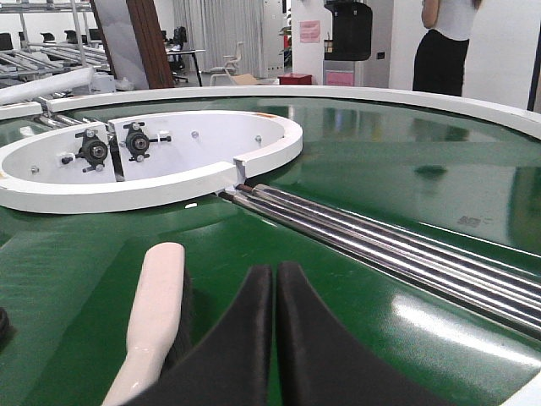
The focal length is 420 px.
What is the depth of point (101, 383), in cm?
32.4
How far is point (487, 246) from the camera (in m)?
0.489
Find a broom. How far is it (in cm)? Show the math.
Position in the image: (156, 309)
Endpoints: (128, 321), (189, 338)
Span in the image = sqrt((189 - 128)^2 + (338 - 321)^2) = 63 px
Physical span ≈ 4.6 cm
Depth = focal length * physical span / span in the image = 420 * 4.6 / 63 = 30.7 cm
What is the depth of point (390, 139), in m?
0.945
